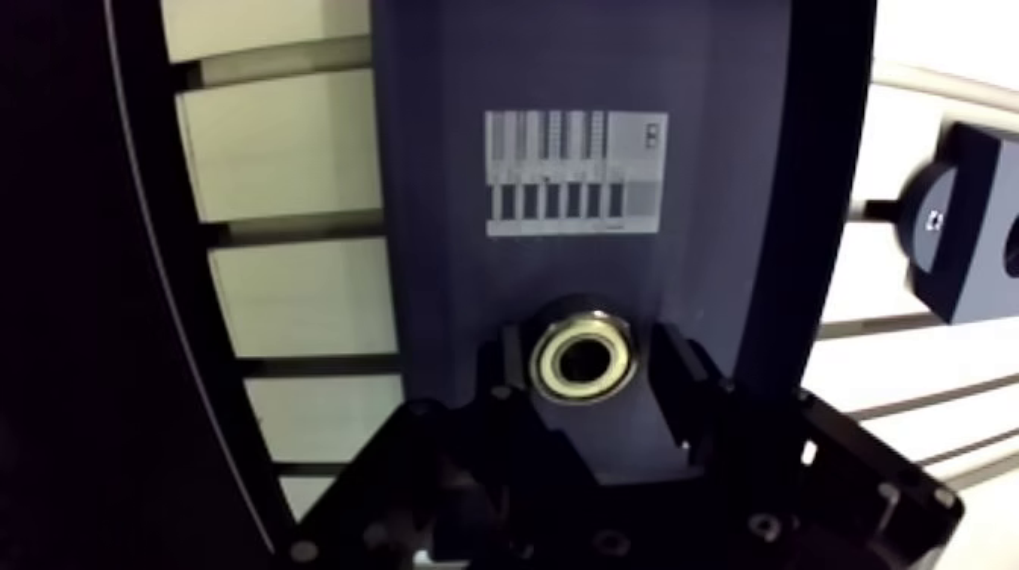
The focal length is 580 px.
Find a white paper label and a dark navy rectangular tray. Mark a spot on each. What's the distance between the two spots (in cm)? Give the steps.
White paper label: pixel (576, 172), depth ≈ 15.5 cm
Dark navy rectangular tray: pixel (454, 182), depth ≈ 15.4 cm
Gap across the image ≈ 3.3 cm
Depth gap = 15.5 − 15.4 = 0.1 cm
Total distance = √(gap across the image² + depth gap²) = √(3.3² + 0.1²) = 3.3 cm
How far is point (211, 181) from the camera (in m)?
0.15
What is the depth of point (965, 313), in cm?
16.8
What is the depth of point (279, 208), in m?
0.16
